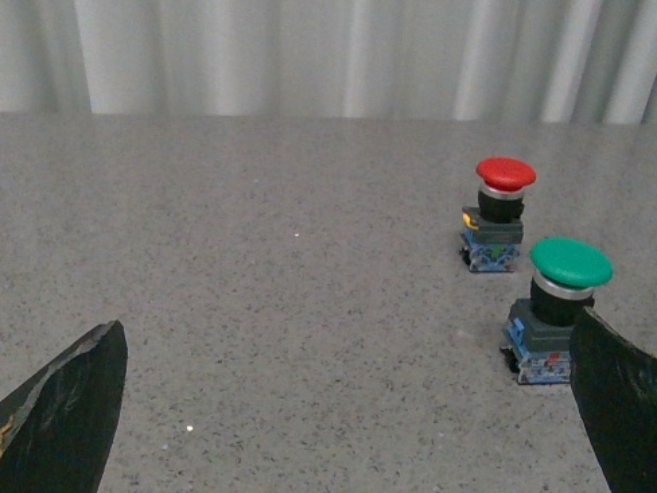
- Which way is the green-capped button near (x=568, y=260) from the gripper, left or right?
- Aligning the TCP with the green-capped button near (x=568, y=260) requires a shift to the right.
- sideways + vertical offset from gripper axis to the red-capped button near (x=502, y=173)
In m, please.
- The sideways and vertical offset from the gripper's axis to the red-capped button near (x=502, y=173) is 0.131 m to the right and 0.082 m down.
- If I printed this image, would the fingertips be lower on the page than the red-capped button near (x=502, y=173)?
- Yes.
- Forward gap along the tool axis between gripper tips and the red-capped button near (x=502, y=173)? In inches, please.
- Along where the gripper points, the separation between its tips and the red-capped button near (x=502, y=173) is 9.5 in.
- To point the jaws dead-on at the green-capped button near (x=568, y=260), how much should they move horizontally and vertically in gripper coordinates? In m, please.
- In the end effector's frame, pointing the fingers straight at the green-capped button near (x=568, y=260) calls for a shift of 0.128 m to the right and 0.082 m down.
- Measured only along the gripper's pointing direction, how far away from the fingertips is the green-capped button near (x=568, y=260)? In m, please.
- Along where the gripper points, the separation between its tips and the green-capped button near (x=568, y=260) is 0.139 m.
